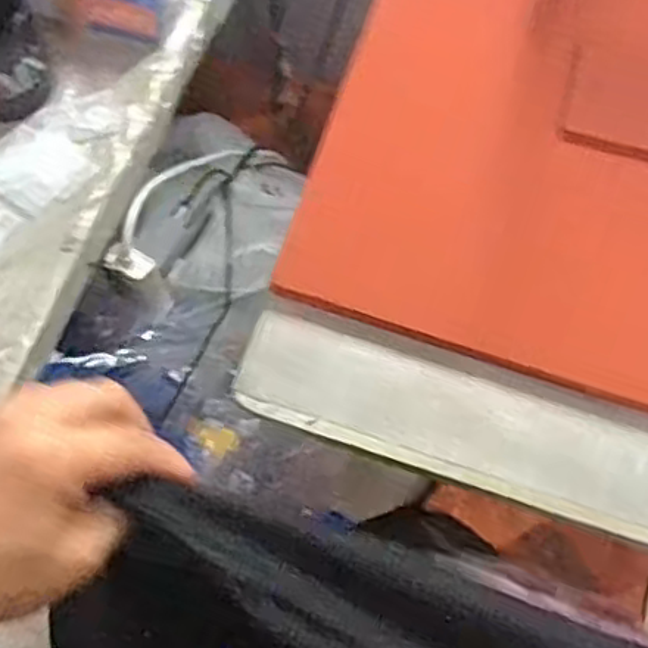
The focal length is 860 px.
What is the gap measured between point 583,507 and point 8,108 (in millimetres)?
547

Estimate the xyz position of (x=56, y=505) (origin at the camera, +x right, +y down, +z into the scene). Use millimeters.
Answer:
(-108, 73, 344)

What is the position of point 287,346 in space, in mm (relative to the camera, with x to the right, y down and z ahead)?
(-23, 14, 532)

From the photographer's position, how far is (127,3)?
747 mm

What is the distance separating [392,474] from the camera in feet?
2.827

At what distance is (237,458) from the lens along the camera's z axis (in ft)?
2.727

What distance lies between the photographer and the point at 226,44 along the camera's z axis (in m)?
1.349

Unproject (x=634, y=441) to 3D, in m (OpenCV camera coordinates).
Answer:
(0.186, 0.071, 0.528)

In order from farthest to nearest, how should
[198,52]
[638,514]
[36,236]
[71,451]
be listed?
1. [198,52]
2. [36,236]
3. [638,514]
4. [71,451]

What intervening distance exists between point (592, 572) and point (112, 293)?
918 mm

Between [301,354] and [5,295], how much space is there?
11.39 inches

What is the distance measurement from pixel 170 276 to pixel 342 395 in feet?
1.292

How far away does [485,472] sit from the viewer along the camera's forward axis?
21.09 inches

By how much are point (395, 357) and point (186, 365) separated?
0.943 ft

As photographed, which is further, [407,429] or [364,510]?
[364,510]

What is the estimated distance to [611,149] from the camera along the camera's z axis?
0.607m

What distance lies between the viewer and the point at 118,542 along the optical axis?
1.228 ft

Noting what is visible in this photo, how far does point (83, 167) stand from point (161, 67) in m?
0.121

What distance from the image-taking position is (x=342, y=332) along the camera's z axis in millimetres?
542

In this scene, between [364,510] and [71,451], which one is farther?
[364,510]

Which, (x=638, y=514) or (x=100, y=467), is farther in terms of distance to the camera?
(x=638, y=514)

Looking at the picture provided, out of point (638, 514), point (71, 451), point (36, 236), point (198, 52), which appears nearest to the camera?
point (71, 451)

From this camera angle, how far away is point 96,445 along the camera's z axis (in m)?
0.357
